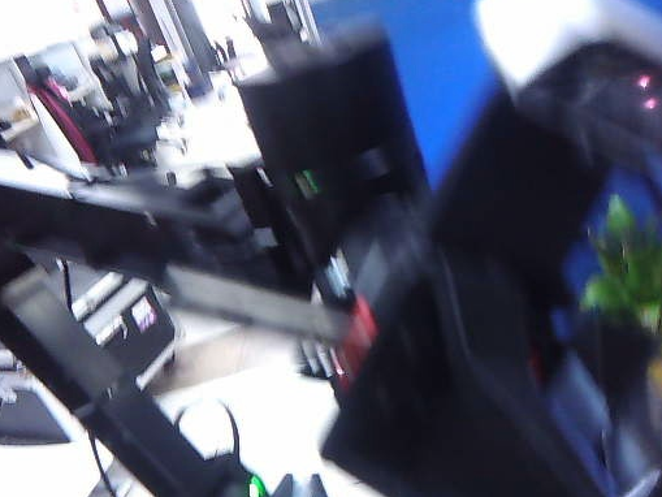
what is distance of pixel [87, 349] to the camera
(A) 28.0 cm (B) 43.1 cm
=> B
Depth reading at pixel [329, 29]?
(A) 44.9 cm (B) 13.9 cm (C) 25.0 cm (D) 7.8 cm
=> A
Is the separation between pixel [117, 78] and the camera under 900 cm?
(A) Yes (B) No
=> A
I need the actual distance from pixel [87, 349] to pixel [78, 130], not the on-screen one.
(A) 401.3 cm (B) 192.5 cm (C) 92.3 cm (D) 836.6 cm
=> A
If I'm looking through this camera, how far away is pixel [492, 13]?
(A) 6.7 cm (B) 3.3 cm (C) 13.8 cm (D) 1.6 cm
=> C
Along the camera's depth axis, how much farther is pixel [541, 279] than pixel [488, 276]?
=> 2.4 cm
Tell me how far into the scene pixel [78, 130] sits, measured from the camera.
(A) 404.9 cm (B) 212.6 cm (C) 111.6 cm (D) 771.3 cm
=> A
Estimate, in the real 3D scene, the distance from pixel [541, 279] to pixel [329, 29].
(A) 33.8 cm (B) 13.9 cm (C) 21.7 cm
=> A
